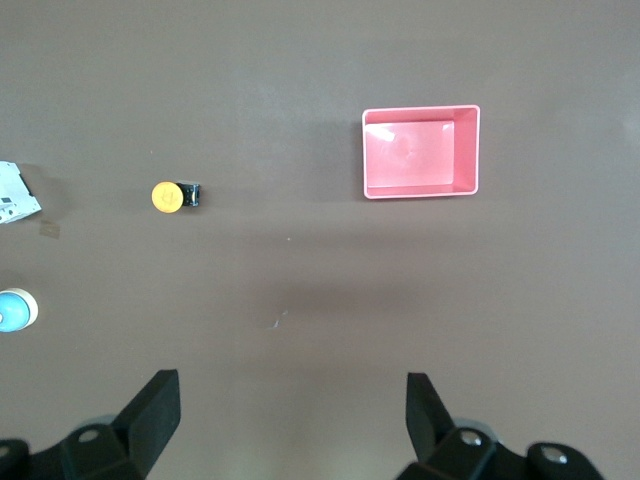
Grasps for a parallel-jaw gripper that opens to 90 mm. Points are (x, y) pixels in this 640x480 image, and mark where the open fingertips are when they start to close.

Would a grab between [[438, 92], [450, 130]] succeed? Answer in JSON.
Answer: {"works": true}

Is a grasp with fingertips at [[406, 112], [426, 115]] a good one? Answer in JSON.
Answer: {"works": false, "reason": "too_narrow"}

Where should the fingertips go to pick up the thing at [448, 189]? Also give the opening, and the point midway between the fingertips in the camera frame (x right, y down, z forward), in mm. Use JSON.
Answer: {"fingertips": [[414, 102], [414, 125]], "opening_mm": 28, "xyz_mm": [120, -166, 503]}

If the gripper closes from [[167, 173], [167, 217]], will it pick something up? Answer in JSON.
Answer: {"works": true}

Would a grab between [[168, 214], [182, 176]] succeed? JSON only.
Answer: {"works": true}

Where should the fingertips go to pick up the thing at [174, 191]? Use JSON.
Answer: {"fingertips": [[152, 173], [194, 221]]}

